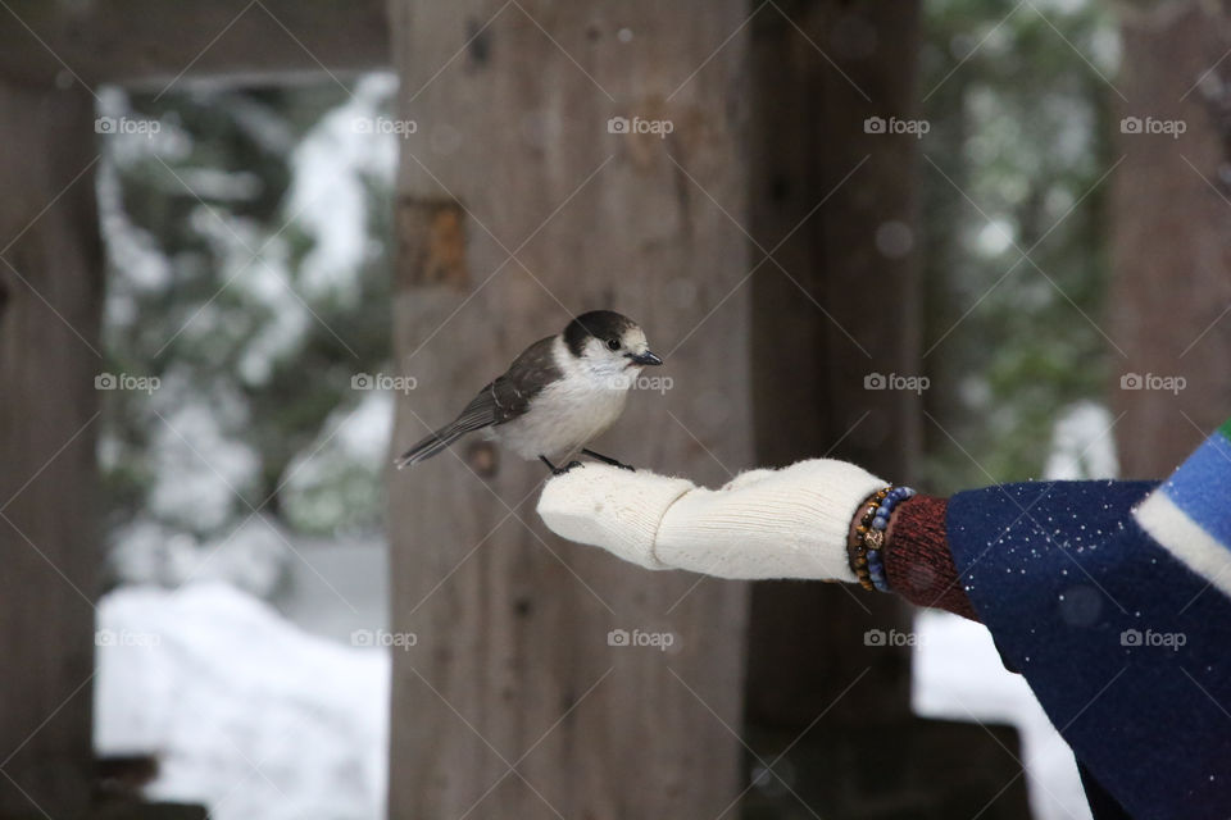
From the white knit mitten near x=716, y=518 to the beaded bracelet near x=875, y=537 it is 0.12 meters.
The z-distance from the camera to the beaded bracelet near x=875, y=537 is 1.21 meters.
Looking at the spot at pixel x=684, y=63 and the white knit mitten, what sits nearer the lens is the white knit mitten.
The camera is separated from the spot at pixel x=1079, y=613 by 1.15 meters.
The estimated depth of the spot at pixel x=664, y=549 from the camera is 1.29 meters.
The distance between the lens and the spot at pixel x=1177, y=588 is 1.12 meters.
